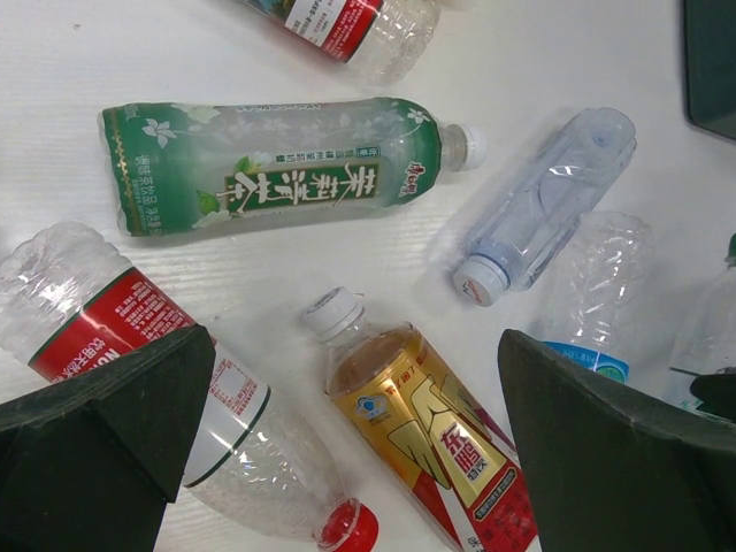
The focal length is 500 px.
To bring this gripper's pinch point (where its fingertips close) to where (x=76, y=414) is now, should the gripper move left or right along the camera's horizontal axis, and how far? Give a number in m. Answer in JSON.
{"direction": "left", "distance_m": 0.044}

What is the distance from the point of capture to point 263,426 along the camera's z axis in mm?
236

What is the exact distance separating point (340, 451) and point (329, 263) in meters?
0.118

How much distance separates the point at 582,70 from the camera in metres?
0.427

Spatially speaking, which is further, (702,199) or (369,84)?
(702,199)

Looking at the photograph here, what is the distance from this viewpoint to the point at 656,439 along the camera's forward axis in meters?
0.070

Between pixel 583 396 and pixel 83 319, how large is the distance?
0.196 metres

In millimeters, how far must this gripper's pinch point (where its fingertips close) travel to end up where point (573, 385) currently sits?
69

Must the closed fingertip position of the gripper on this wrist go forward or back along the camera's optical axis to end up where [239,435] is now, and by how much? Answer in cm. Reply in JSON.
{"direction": "forward", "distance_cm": 7.8}

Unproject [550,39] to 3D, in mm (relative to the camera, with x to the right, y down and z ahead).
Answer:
(152, -197, 415)

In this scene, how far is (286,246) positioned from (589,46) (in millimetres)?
328

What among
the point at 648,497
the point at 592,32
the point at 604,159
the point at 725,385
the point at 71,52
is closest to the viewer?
the point at 648,497

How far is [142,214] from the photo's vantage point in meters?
0.229

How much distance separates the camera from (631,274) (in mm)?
355

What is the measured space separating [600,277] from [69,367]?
1.071 feet

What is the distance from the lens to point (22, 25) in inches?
10.31

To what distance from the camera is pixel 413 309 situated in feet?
1.118

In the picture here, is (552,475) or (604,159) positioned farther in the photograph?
(604,159)

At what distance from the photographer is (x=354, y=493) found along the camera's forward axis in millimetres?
313

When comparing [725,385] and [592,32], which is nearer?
[725,385]

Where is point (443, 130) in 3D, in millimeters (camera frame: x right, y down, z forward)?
(47, -92, 316)

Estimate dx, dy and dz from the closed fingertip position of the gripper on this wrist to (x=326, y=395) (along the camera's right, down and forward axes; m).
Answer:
(-0.022, 0.056, 0.162)

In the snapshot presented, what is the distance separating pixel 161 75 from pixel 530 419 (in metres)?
0.276

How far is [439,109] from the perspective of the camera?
1.193 feet

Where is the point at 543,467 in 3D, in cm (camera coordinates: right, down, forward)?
(3.9, 4.3, 11.1)

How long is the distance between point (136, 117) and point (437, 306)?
21.8cm

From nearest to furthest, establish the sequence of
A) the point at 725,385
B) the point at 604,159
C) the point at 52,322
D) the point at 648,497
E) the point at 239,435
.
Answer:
the point at 648,497 < the point at 52,322 < the point at 239,435 < the point at 725,385 < the point at 604,159
